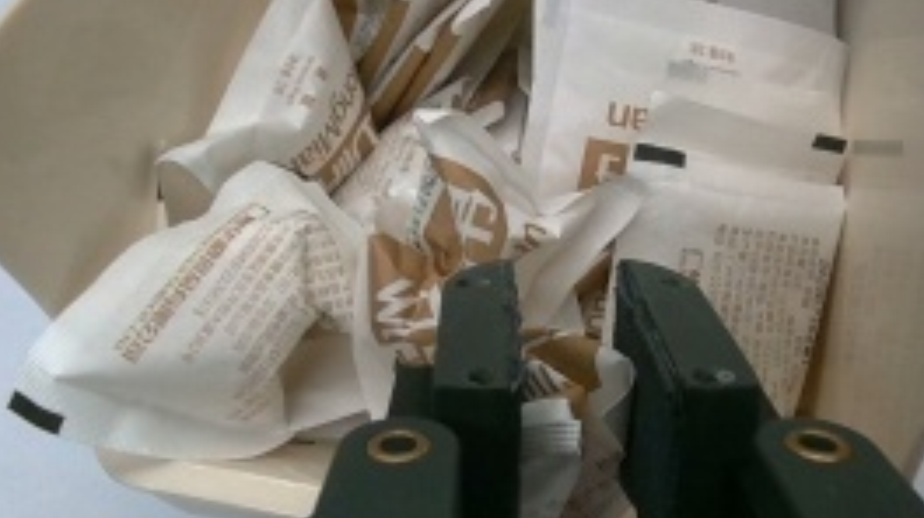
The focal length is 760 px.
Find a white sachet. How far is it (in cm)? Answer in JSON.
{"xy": [152, 376], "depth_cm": 12.2}
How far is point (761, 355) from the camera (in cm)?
14.1
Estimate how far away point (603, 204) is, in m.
0.129
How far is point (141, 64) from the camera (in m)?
0.135
